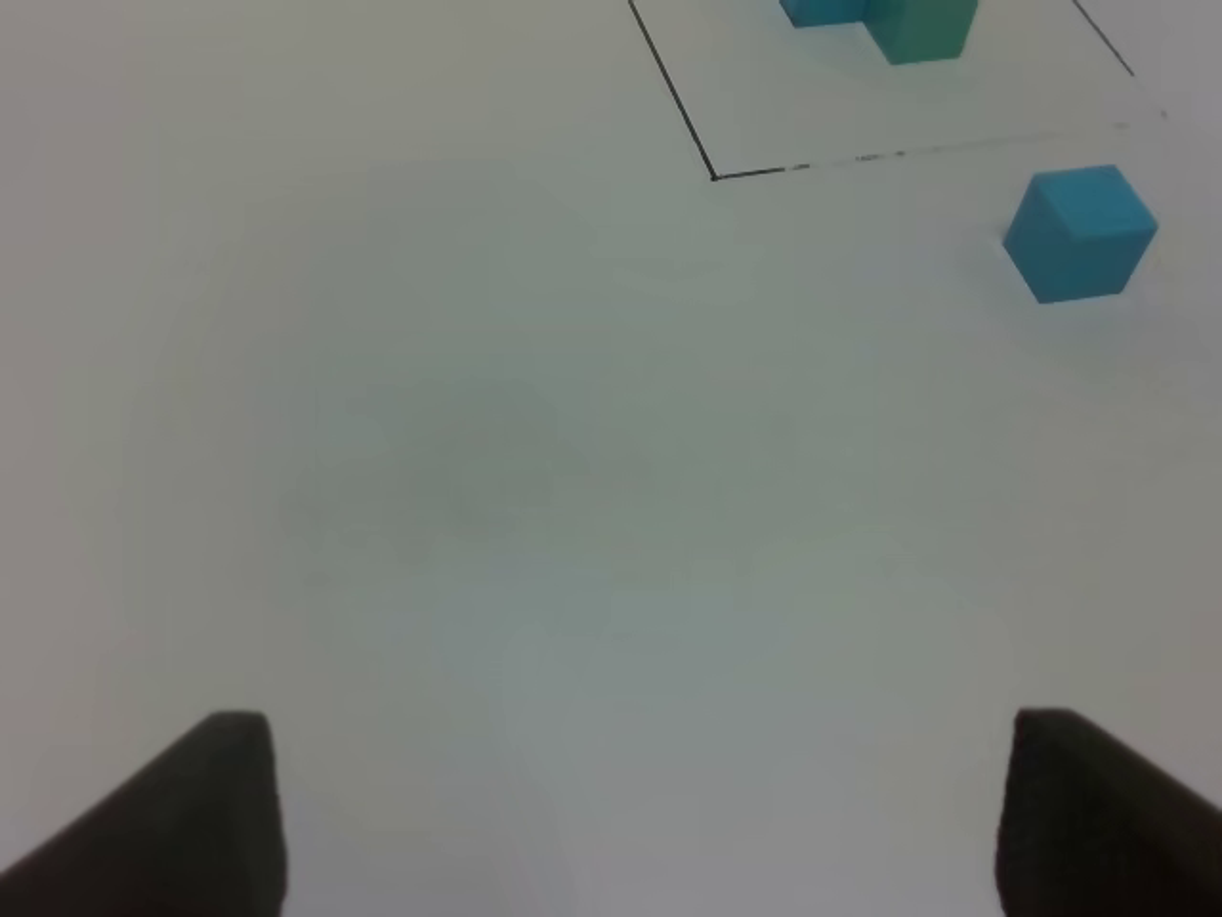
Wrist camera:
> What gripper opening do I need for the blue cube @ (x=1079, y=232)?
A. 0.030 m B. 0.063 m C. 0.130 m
B
